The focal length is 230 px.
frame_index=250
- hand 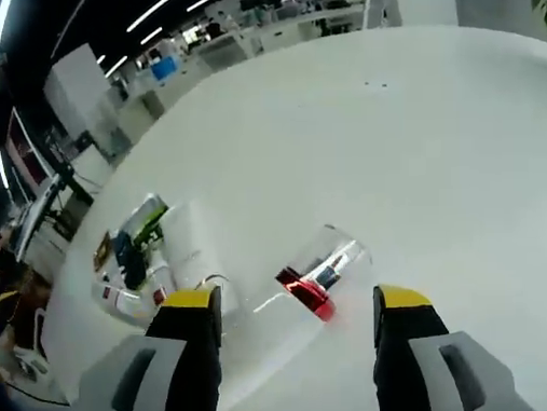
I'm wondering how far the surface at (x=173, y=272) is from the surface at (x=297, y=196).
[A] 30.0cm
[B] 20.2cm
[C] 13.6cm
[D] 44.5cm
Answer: C
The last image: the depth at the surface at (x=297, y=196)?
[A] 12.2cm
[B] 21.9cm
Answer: B
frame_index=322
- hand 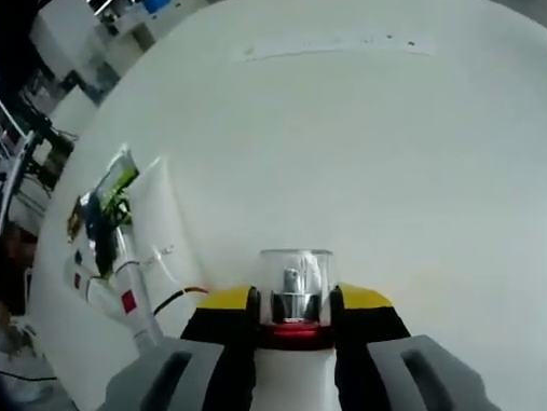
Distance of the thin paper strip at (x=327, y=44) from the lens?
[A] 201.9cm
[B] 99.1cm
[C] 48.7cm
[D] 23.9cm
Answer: D
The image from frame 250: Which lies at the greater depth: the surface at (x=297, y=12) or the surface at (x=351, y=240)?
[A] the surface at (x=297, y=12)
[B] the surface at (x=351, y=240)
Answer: A
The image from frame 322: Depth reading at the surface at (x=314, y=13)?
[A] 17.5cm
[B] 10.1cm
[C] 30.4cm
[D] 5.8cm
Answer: C
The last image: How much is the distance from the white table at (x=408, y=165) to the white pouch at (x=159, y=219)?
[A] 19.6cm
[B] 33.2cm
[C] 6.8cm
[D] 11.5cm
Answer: A
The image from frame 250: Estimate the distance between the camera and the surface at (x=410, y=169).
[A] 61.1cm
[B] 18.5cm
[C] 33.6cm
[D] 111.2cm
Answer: B
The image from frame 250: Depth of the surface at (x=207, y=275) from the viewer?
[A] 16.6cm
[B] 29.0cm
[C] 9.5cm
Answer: A
